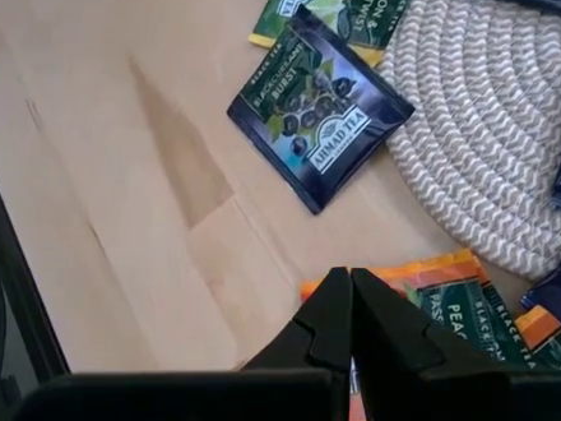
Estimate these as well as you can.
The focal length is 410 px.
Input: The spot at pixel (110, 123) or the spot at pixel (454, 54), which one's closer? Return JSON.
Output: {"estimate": "spot at pixel (454, 54)"}
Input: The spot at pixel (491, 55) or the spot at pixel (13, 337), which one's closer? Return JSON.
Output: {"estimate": "spot at pixel (491, 55)"}
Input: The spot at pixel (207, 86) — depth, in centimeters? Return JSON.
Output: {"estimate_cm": 22.8}
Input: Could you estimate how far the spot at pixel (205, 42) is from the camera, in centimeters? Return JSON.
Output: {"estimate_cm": 23.3}
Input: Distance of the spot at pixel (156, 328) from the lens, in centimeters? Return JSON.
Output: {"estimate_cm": 21.5}
